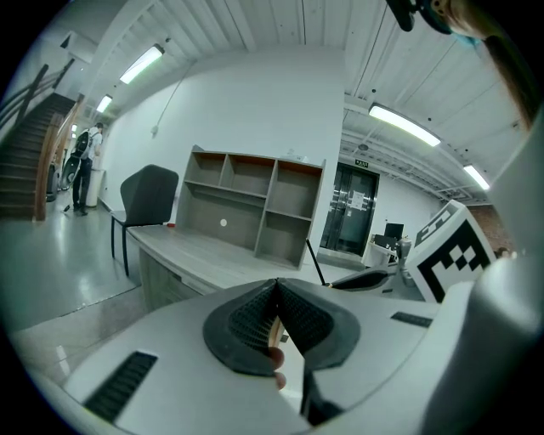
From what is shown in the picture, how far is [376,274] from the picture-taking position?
0.14 metres

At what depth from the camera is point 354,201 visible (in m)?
3.08

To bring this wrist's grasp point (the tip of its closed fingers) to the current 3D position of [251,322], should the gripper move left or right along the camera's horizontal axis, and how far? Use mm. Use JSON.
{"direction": "left", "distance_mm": 22}

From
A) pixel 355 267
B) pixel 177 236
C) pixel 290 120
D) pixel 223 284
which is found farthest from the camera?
pixel 355 267

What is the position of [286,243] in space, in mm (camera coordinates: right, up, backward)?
(79, -166, -759)

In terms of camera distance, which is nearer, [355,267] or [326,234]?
[355,267]

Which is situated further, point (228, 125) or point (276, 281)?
point (228, 125)

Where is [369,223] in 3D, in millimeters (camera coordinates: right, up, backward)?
(2591, -191, -2977)

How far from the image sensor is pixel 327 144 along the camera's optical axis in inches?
27.87

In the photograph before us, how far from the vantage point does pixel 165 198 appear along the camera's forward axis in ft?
2.45

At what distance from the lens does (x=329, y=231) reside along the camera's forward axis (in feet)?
10.56

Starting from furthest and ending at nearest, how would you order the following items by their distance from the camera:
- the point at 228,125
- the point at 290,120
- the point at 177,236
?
1. the point at 228,125
2. the point at 290,120
3. the point at 177,236

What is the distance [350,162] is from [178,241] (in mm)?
3504

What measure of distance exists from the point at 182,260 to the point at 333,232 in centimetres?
340.3

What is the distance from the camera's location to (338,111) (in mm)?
685

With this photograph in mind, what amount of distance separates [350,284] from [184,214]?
39.76 inches

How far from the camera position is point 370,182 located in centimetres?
298.3

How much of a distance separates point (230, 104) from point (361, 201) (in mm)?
3555

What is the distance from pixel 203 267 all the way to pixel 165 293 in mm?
683

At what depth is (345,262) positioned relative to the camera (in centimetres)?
279.4

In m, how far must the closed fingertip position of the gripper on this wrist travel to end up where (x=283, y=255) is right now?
0.68

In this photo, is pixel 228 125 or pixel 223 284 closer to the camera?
pixel 223 284

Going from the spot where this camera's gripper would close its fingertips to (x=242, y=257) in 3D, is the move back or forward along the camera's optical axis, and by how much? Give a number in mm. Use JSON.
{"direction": "forward", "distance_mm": 518}

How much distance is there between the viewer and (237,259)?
591 millimetres

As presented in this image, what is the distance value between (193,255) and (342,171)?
370.1cm

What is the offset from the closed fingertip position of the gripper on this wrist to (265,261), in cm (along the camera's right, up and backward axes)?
(-4.7, -18.7, -54.6)

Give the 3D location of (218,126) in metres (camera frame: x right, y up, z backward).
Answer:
(-0.432, 0.709, -0.844)
